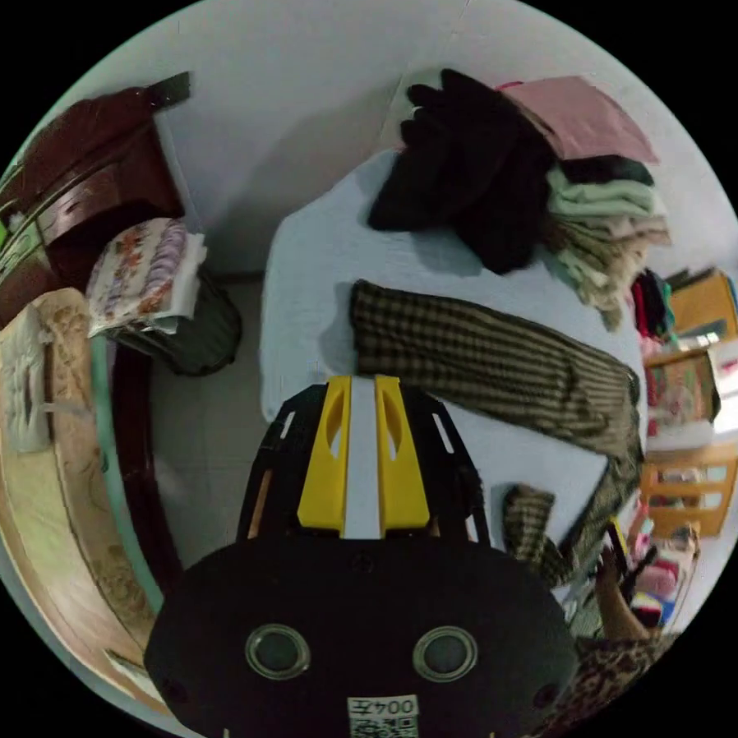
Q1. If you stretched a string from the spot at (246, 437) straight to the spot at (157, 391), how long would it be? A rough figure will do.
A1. approx. 0.52 metres

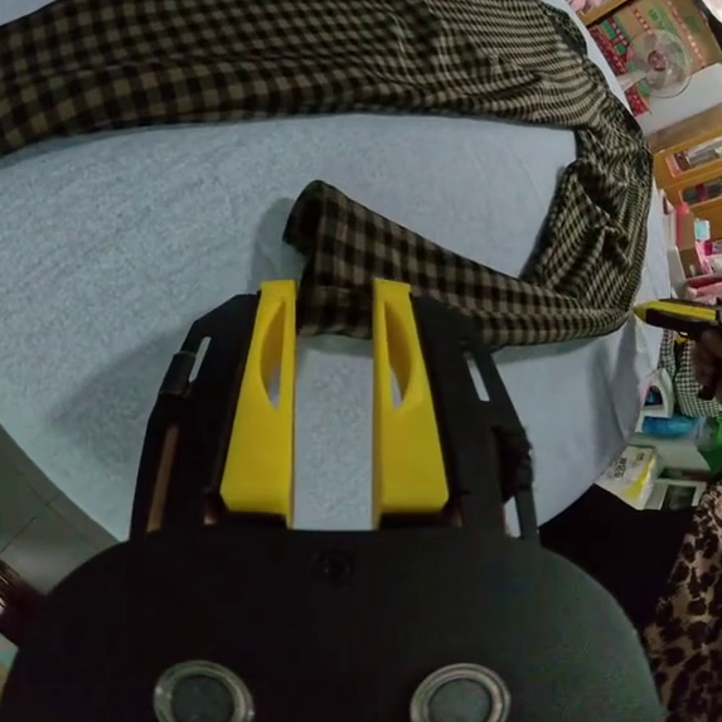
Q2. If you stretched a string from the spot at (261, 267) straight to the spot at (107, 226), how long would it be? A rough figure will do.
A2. approx. 0.09 metres

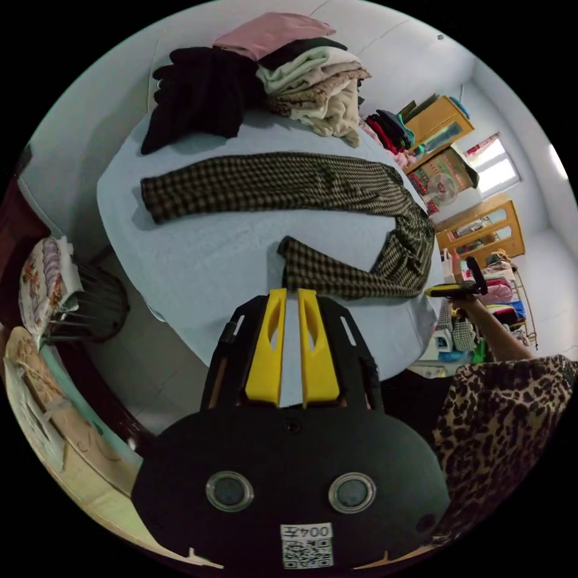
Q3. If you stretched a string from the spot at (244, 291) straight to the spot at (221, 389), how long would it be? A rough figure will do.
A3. approx. 0.18 metres

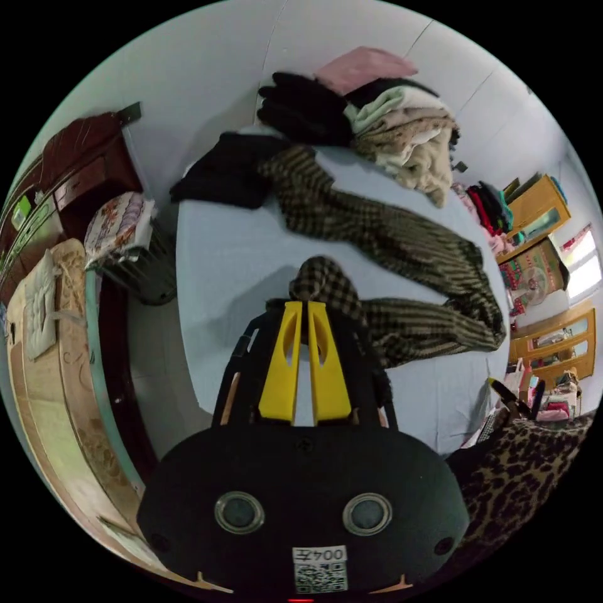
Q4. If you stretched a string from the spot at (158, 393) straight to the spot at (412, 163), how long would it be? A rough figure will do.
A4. approx. 1.66 metres

